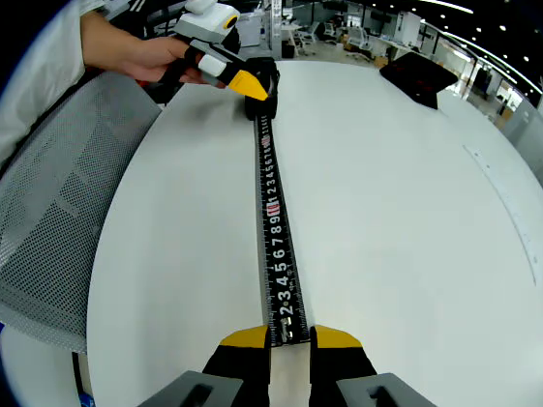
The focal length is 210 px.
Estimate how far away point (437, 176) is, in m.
0.210
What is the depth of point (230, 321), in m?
0.127
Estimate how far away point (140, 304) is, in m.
0.126
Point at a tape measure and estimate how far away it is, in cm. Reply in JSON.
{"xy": [286, 322], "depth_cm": 11.8}
